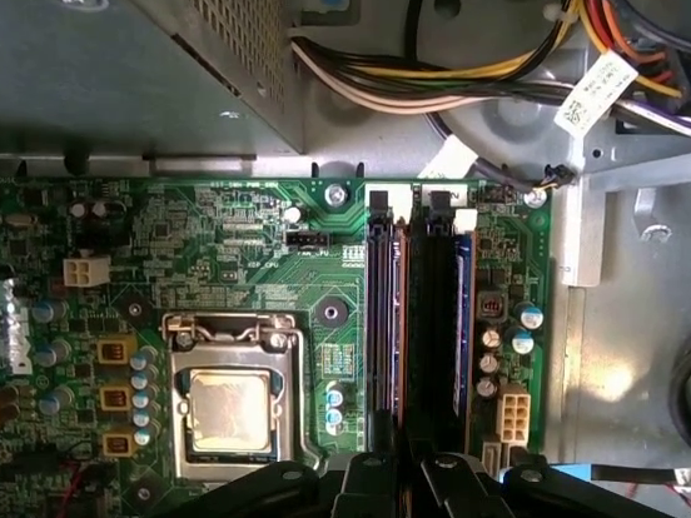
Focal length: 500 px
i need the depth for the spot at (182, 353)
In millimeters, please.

That's 186 mm.

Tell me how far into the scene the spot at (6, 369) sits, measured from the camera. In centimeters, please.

Around 20 cm.

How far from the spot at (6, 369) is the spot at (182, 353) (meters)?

roughly 0.07 m

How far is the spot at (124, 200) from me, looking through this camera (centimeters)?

That's 19 cm.

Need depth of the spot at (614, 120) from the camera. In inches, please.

Maybe 7 in.

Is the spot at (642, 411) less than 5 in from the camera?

no

